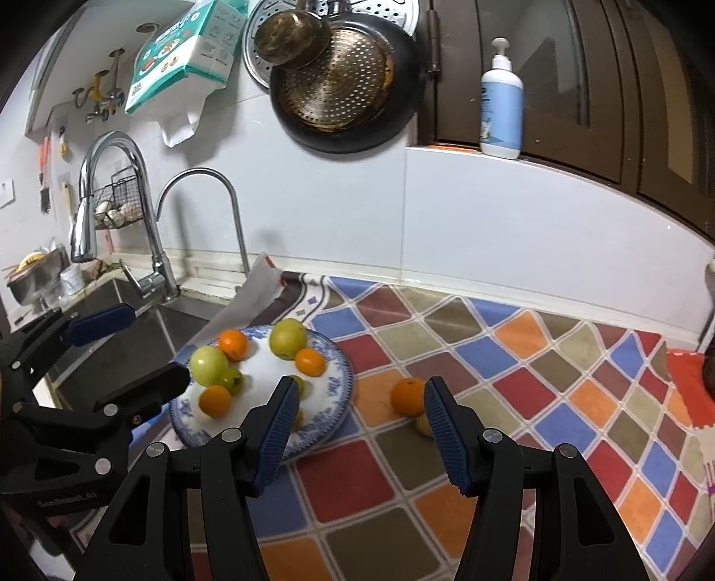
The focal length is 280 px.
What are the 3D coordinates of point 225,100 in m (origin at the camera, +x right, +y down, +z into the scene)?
(-0.246, -0.373, 0.348)

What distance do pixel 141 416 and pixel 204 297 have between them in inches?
19.32

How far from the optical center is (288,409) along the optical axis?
0.099m

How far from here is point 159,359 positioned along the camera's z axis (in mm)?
361

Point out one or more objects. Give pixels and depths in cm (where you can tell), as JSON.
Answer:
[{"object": "small yellow-brown fruit", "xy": [425, 425]}, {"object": "colourful mat", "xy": [536, 358], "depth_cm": 33.1}, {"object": "loose orange", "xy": [409, 396], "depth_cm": 25.3}]

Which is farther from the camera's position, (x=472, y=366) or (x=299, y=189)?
(x=299, y=189)

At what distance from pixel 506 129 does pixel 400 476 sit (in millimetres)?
423

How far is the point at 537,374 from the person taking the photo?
0.305m

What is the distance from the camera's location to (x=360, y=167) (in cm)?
36.2

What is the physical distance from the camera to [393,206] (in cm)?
37.9

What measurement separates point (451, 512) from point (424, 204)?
14.54 inches

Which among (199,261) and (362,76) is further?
(199,261)

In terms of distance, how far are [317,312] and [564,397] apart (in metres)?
0.382

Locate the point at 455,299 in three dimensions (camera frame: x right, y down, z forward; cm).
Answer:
(13.6, -1.2, 38.7)

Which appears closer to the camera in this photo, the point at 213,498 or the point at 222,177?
the point at 213,498

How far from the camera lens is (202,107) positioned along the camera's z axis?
316 millimetres

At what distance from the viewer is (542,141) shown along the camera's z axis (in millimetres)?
304

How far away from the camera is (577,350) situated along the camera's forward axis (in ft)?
1.070
